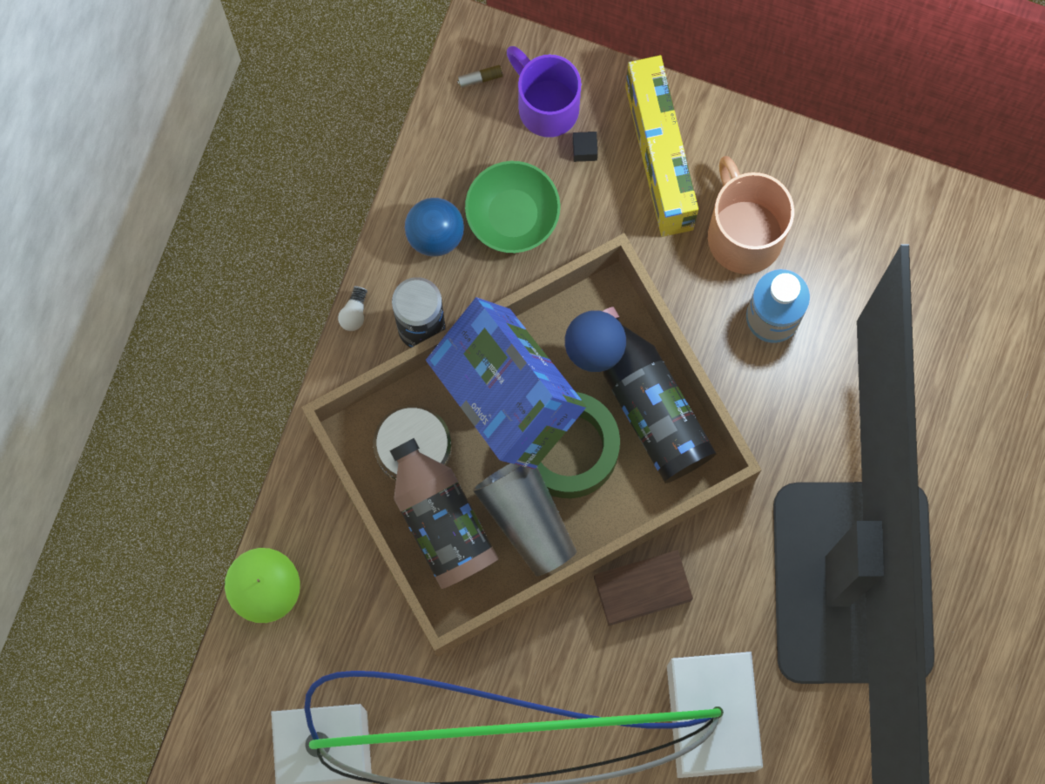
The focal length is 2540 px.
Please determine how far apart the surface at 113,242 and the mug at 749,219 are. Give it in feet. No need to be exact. 3
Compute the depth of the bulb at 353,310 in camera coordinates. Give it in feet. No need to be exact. 9
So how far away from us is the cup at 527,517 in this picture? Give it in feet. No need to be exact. 9
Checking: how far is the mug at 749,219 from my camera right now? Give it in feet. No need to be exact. 9
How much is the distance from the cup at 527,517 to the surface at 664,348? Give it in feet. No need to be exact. 1
